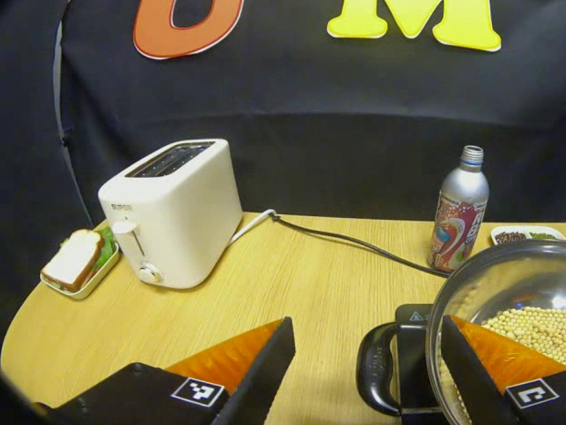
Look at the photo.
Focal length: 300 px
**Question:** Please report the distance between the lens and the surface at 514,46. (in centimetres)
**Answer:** 34.0 centimetres

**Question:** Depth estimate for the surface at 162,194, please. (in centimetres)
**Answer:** 30.4 centimetres

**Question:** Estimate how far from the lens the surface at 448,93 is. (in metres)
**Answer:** 0.435 metres

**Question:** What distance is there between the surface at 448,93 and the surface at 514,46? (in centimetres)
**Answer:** 19.4 centimetres

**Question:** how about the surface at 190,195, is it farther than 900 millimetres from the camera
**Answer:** no

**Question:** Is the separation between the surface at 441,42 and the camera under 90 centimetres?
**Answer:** yes

